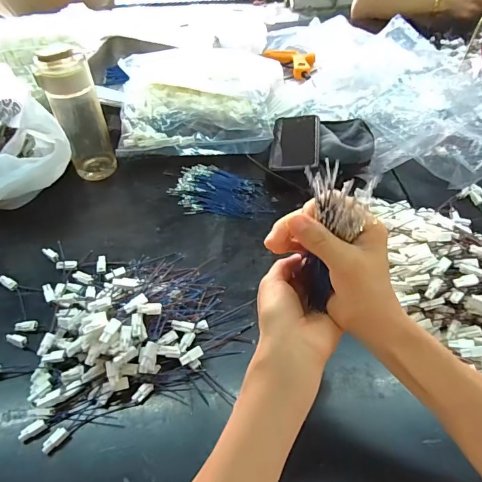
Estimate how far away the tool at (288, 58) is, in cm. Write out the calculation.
Edges: (262, 54), (315, 62)
True size across the line of sight ≈ 11.5 cm
Size in pixels = √((315 − 262)² + (62 − 54)²) = 54 px
Focal length ≈ 400 px
Distance from the camera = focal length × true size / size in pixels = 400 × 11.5 / 54 = 85.2 cm
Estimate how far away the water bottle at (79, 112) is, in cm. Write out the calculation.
Edges: (49, 46), (108, 178)
True size across the line of sight ≈ 22.0 cm
Size in pixels = √((108 − 49)² + (178 − 46)²) = 145 px
Distance from the camera = focal length × true size / size in pixels = 400 × 22.0 / 145 = 60.7 cm
